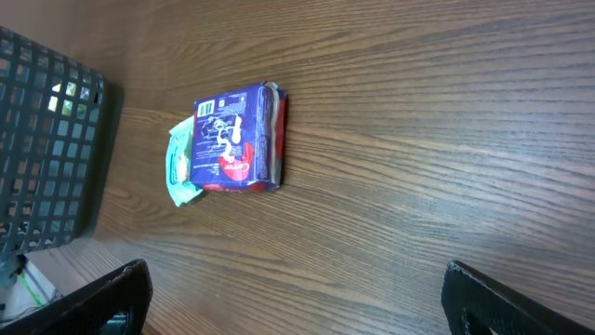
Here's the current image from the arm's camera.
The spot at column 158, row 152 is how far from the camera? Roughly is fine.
533 millimeters

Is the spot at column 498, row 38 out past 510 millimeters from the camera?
No

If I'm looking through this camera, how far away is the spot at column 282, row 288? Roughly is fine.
359 millimeters

